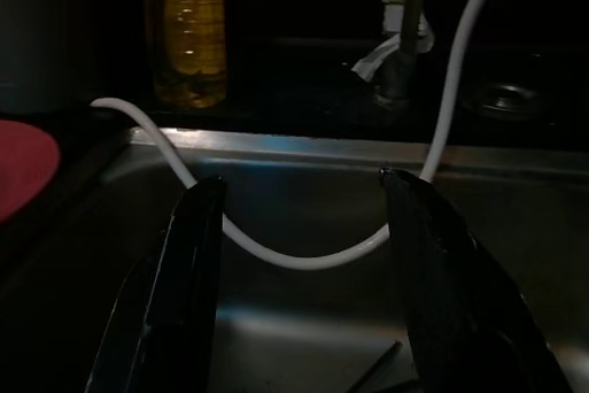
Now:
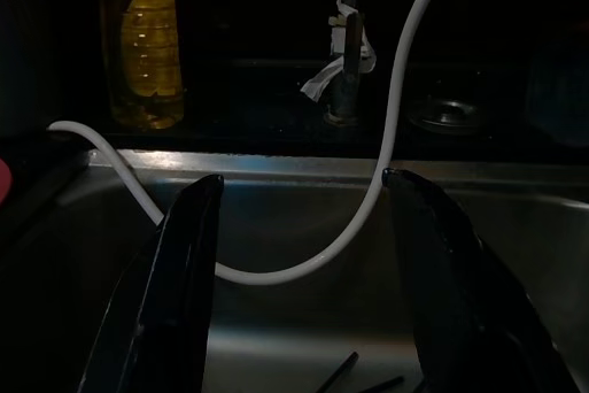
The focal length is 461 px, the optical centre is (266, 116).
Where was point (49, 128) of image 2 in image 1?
[93, 104]
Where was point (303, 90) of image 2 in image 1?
[355, 69]
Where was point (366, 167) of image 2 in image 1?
[418, 151]
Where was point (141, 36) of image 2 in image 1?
[186, 11]
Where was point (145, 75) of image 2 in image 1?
[188, 52]
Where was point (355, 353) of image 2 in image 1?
[398, 342]
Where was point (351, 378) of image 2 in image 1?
[394, 368]
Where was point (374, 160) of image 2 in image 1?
[427, 145]
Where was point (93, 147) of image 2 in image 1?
[136, 125]
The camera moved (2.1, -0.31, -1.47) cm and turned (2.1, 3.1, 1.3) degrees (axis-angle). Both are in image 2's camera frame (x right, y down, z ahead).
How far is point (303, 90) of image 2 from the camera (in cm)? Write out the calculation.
Same point in image 1: (355, 69)
Lens distortion: small
With the camera's turn undone = (355, 69) rotated by (-2.1, -3.1, -1.3) degrees = (328, 85)
Shift in x = 328 - 303 = 25 px
Pixels from centre = 328 - 266 = 62 px
Depth = (focal length × move right - pixels from centre × move ahead) / shift = (461 × 2.1 - 62 × (-1.47)) / 25 = (968.1 - (-91.14)) / 25 = 1059.24 / 25 = 42.4 cm
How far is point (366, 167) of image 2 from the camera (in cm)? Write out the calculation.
Same point in image 1: (418, 151)
Lens distortion: small
With the camera's turn undone = (418, 151) rotated by (-2.1, -3.1, -1.3) degrees = (392, 164)
Shift in x = 392 - 366 = 26 px
Pixels from centre = 392 - 266 = 126 px
Depth = (focal length × move right - pixels from centre × move ahead) / shift = (461 × 2.1 - 126 × (-1.47)) / 26 = (968.1 - (-185.22)) / 26 = 1153.32 / 26 = 44.4 cm
